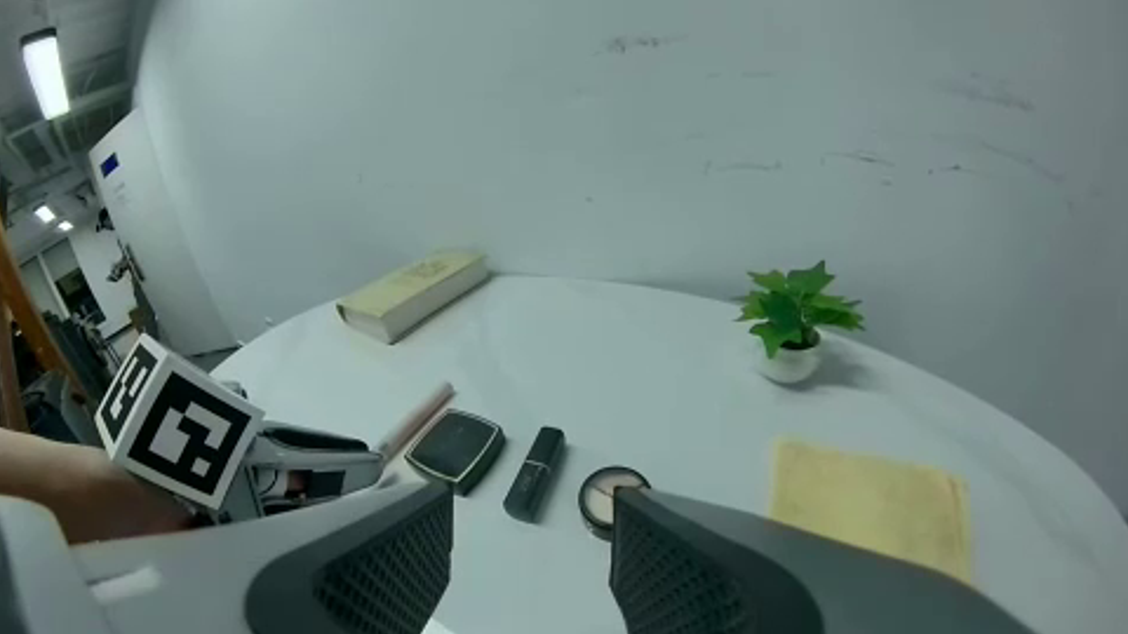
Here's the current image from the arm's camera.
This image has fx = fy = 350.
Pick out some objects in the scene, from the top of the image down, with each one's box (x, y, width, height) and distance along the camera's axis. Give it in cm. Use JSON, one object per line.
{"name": "beige book", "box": [336, 251, 153, 94], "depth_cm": 47.8}
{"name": "green potted plant", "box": [738, 261, 127, 122], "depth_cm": 26.4}
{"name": "black compact case", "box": [404, 409, 101, 86], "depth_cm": 27.8}
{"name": "round powder compact", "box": [578, 465, 73, 75], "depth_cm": 22.6}

